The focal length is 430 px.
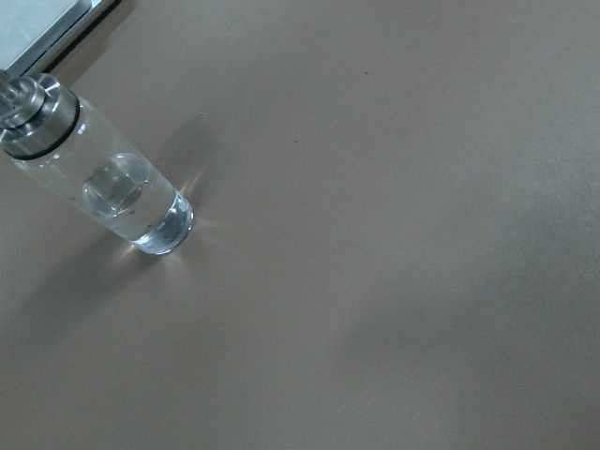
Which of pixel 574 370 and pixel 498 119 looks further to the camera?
pixel 498 119

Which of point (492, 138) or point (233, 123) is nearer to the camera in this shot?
point (492, 138)

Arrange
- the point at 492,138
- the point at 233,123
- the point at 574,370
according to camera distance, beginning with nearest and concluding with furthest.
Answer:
the point at 574,370 → the point at 492,138 → the point at 233,123

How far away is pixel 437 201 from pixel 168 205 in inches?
8.47

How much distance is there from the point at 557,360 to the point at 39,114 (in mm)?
349

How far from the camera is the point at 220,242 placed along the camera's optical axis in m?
0.373

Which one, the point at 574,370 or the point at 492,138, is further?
the point at 492,138

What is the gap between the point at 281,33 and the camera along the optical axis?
17.84 inches

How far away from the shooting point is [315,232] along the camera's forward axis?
0.355 meters

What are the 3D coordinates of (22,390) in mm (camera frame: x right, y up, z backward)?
(-234, -140, -363)

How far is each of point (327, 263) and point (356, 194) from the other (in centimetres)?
6.4

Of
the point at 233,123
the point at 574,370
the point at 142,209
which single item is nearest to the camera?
the point at 574,370

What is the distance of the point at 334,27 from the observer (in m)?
0.439

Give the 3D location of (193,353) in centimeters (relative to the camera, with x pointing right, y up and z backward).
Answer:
(-8.4, -10.2, -33.9)

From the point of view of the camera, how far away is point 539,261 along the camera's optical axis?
0.306m

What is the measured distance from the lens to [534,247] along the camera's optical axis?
0.311 m

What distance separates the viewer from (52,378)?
360 mm

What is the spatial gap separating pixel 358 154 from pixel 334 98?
0.066 metres

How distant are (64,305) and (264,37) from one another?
0.327 metres

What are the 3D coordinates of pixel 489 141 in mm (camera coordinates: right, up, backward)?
(152, 67, -350)

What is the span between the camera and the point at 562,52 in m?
0.367

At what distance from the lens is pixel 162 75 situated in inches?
18.53

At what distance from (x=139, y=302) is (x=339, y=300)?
0.172m
